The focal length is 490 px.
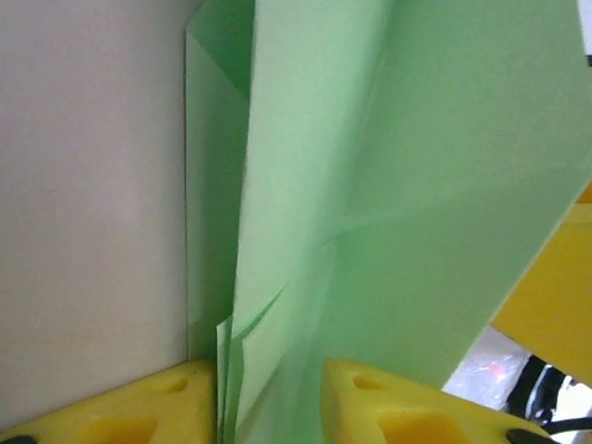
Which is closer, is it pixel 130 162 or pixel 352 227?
pixel 130 162

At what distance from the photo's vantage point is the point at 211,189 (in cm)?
8.1

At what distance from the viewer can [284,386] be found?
0.105m

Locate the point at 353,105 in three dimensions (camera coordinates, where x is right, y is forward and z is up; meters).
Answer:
(0.010, 0.089, 0.021)

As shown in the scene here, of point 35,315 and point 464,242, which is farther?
point 464,242

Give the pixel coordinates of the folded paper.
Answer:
(408, 130)

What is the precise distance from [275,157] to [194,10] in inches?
1.00

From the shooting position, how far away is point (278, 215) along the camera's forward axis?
8.4 cm

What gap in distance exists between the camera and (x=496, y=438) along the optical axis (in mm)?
65

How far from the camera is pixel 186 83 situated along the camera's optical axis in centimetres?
7.2

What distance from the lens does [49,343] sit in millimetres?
67

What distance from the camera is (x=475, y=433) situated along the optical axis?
0.219 ft

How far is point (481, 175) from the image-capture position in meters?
0.082

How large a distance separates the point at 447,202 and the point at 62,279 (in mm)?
63

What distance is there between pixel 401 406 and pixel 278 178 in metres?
0.040

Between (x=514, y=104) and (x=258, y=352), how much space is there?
0.200ft

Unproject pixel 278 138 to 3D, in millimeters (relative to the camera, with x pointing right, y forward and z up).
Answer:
(-3, 77, 13)
